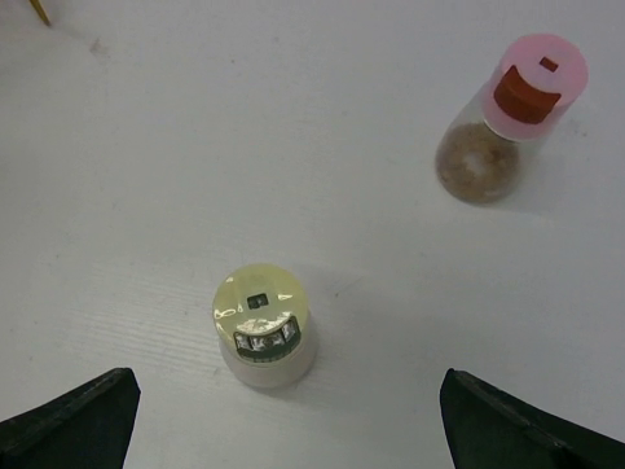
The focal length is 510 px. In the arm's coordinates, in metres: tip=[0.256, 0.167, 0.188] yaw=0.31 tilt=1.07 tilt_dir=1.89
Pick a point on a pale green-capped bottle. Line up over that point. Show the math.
Pale green-capped bottle: pixel (260, 324)
Going straight down, the gripper lands at: (293, 402)
Gap right in the image ≈ -0.015 m
Gap up in the image ≈ 0.033 m
Image right, in the arm's axes = (cos(yaw), sin(yaw)) = (cos(0.31), sin(0.31)) = (0.952, 0.305)
Image up, in the arm's axes = (-sin(yaw), cos(yaw)) = (-0.305, 0.952)
Move = gap right × image right + gap up × image up = -0.015 × (0.952, 0.305) + 0.033 × (-0.305, 0.952) = (-0.024, 0.027) m
Target = tip + move = (0.256, 0.167) + (-0.024, 0.027) = (0.232, 0.194) m
Length of the move = √((-0.024)² + 0.027²) = 0.036 m
Lined up already (within 0.02 m)? 0.036 ≥ 0.02, so no
